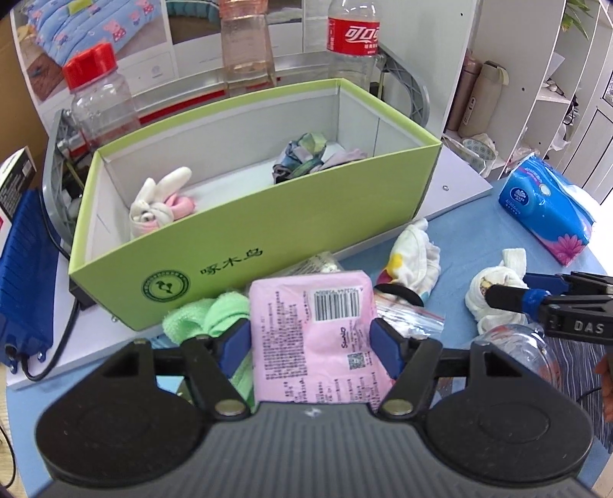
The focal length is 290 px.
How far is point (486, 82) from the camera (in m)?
0.455
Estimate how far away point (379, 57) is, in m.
0.288
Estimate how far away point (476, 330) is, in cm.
21.7
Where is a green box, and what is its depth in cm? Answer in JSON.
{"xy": [249, 227], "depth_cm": 17.3}
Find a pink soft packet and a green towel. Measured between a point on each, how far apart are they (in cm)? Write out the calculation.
Pink soft packet: at (313, 353), depth ≈ 13.3 cm
Green towel: at (209, 317), depth ≈ 17.3 cm
Offset across the image ≈ 6.8 cm
Depth offset = 17.3 − 13.3 = 4.0 cm
Straight-line distance = √(offset across the image² + depth offset²) = √(6.8² + 4.0²) = 7.9 cm
